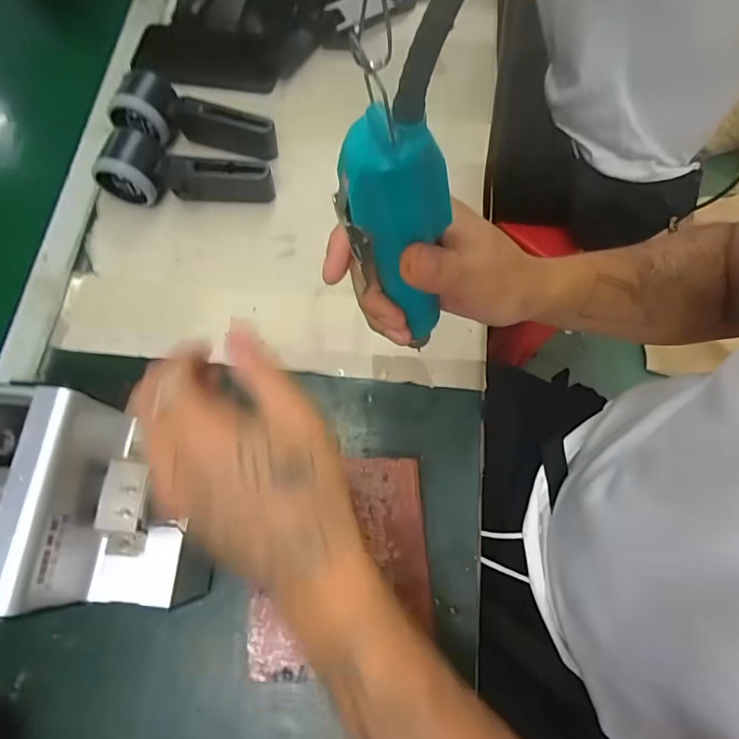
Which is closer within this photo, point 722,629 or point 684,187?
point 722,629

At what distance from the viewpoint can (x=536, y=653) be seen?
0.458 metres

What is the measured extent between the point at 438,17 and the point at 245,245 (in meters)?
0.356

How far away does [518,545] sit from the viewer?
50.3 centimetres

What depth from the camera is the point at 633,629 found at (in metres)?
0.331

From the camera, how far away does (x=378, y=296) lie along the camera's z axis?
28.2 centimetres

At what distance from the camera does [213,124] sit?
0.494m

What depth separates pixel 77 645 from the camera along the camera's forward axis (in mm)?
372

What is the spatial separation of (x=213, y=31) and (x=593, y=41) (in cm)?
44.2

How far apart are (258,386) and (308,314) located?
0.209m

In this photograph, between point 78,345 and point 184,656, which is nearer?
point 184,656

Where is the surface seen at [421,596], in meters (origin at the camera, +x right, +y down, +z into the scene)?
(0.036, 0.159, 0.335)

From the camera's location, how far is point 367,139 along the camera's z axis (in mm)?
188

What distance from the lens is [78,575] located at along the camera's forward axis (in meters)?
0.303

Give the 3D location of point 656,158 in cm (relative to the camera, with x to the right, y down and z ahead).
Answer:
(37.6, -27.6, 62.5)

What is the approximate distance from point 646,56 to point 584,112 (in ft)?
0.255

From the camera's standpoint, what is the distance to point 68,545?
11.80 inches

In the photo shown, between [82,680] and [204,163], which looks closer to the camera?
[82,680]

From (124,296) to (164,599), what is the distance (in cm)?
28.6

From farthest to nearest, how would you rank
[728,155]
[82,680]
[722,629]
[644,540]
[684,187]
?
[728,155]
[684,187]
[82,680]
[644,540]
[722,629]

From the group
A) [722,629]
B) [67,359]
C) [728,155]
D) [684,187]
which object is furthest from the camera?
[728,155]

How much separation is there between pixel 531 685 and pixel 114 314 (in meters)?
0.523

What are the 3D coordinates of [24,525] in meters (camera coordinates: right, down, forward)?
(-0.189, 0.085, 0.261)
